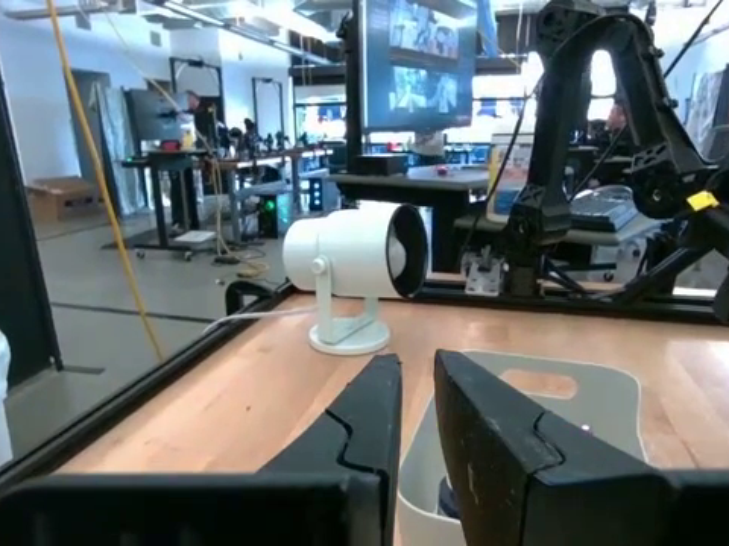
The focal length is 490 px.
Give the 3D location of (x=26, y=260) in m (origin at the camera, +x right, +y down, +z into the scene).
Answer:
(-1.482, -0.057, 2.144)

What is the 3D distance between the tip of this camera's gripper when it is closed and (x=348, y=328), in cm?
52.1

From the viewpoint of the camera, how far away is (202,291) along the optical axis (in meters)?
3.26

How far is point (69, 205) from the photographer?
4745 mm

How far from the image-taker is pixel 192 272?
3.69 metres

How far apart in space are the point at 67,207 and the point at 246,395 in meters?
5.11

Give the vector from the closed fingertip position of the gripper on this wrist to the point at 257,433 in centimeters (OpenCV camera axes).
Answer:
(-10.7, 12.4, 33.2)

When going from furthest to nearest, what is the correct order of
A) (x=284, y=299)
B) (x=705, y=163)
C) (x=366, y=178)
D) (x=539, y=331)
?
(x=366, y=178) → (x=284, y=299) → (x=539, y=331) → (x=705, y=163)

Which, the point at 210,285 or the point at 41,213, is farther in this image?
the point at 41,213

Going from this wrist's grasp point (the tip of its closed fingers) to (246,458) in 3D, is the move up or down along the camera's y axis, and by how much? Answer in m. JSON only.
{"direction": "down", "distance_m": 0.134}

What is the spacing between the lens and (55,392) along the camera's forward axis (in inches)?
81.21

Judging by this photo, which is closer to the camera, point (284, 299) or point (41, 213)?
point (284, 299)

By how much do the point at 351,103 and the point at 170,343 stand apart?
5.815ft

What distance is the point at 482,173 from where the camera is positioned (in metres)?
1.30

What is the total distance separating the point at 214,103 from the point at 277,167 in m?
0.78

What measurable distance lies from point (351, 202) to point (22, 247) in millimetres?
1649

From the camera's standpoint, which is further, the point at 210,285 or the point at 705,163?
the point at 210,285

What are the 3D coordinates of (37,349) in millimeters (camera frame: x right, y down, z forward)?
(-1482, 347, 2209)

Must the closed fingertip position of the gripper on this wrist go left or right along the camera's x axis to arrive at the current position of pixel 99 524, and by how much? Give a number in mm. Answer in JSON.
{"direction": "left", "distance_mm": 30}

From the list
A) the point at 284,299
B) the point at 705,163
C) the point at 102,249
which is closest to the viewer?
the point at 705,163

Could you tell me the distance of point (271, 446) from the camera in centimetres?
42.1

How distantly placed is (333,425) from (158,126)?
4.51 m

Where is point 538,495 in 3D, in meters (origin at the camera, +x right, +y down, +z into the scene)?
(0.020, 0.026, 0.056)

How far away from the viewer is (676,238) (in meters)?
0.74

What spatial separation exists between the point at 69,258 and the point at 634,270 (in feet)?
14.50

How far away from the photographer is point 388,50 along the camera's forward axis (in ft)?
4.11

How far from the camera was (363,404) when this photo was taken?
77 millimetres
